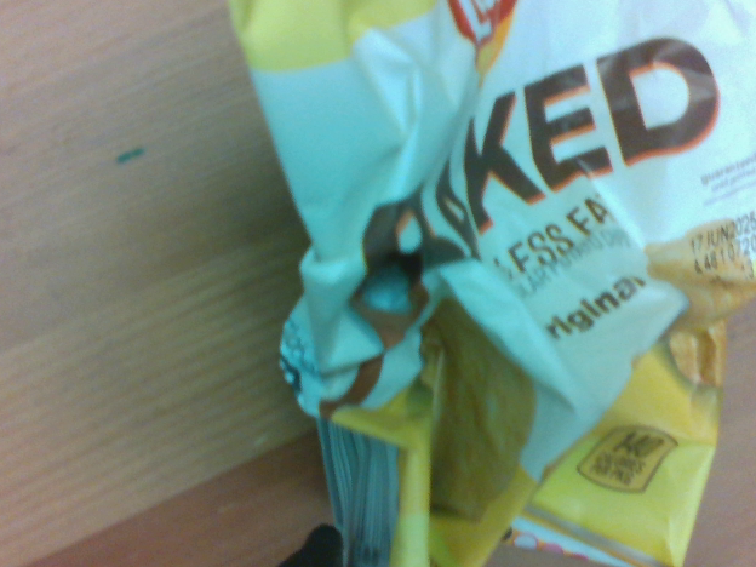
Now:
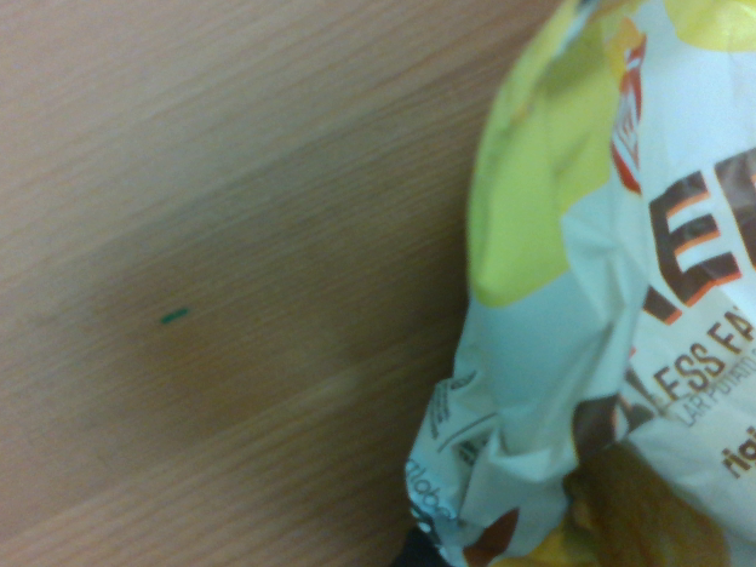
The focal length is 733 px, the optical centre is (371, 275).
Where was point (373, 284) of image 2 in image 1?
hidden
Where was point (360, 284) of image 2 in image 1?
hidden
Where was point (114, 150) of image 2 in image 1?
out of view
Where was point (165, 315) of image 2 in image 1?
[122, 155]
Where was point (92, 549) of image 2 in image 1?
[42, 385]
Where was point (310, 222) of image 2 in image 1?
hidden
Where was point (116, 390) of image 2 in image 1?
[72, 227]
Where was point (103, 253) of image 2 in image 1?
[63, 87]
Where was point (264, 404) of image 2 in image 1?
[217, 252]
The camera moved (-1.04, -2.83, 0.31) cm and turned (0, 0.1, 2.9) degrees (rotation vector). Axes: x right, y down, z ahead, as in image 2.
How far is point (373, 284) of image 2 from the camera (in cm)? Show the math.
Same point in image 1: hidden, so can't triangulate
Depth ≈ 14.3 cm
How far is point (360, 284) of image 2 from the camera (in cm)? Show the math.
Same point in image 1: hidden, so can't triangulate
Depth ≈ 14.3 cm
